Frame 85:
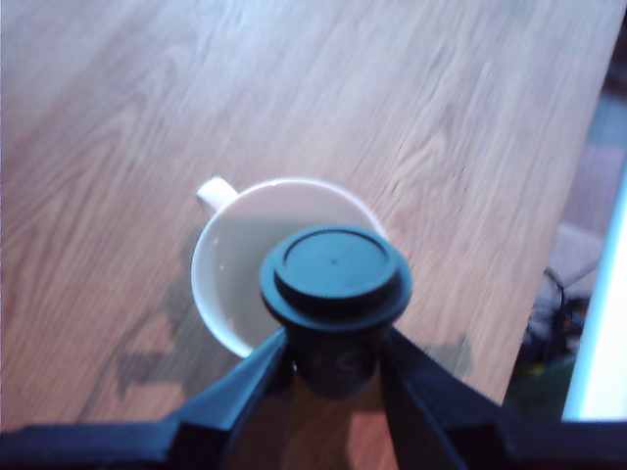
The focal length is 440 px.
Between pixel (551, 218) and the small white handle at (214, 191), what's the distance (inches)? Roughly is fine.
8 inches.
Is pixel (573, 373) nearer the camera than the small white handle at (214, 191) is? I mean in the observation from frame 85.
Nope.
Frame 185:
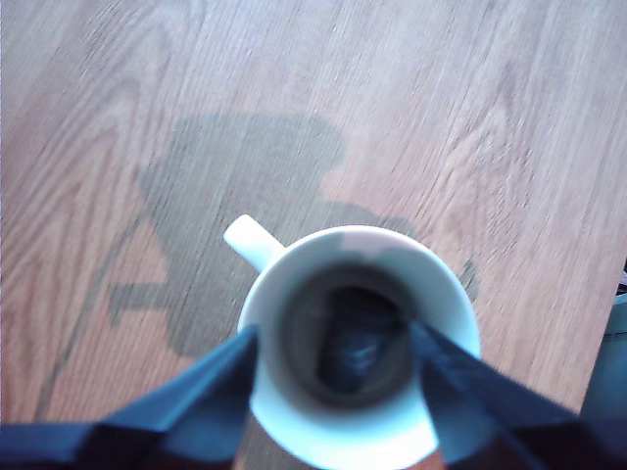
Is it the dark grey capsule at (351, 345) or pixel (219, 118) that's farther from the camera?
Pixel (219, 118).
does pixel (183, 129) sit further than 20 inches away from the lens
Nope.
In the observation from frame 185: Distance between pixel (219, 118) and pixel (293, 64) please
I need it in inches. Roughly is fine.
2 inches.
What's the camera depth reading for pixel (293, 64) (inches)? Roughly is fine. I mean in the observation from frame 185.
10 inches.
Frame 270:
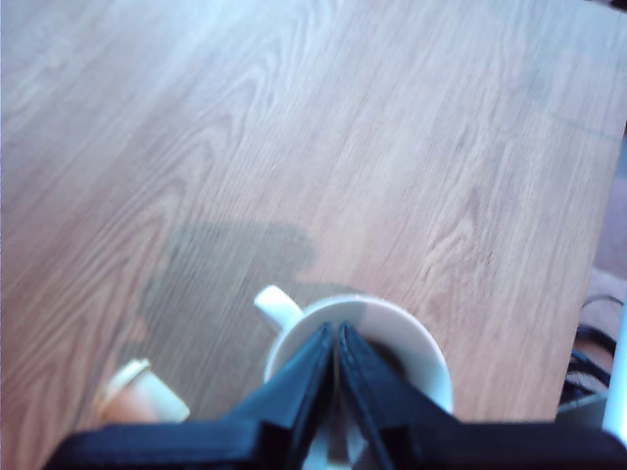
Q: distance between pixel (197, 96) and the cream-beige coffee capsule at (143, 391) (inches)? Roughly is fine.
9 inches.
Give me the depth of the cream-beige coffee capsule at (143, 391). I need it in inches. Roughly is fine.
10 inches.
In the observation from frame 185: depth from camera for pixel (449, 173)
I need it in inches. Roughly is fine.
9 inches.
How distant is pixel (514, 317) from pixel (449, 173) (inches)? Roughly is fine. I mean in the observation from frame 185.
3 inches.
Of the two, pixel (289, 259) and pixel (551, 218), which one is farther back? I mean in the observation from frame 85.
Pixel (551, 218).
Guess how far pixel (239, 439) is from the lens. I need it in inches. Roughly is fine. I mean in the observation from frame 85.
3 inches.
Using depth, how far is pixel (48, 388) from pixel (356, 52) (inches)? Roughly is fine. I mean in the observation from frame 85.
11 inches.
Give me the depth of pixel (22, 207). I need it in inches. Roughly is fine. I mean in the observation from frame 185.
10 inches.
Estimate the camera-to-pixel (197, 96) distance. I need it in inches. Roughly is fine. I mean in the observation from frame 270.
14 inches.
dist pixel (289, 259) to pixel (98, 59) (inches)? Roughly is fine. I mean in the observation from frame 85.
12 inches.
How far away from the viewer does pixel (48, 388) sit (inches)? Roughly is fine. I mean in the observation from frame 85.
9 inches.
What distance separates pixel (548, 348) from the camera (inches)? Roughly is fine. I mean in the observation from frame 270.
11 inches.
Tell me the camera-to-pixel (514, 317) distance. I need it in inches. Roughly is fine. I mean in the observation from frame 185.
9 inches.
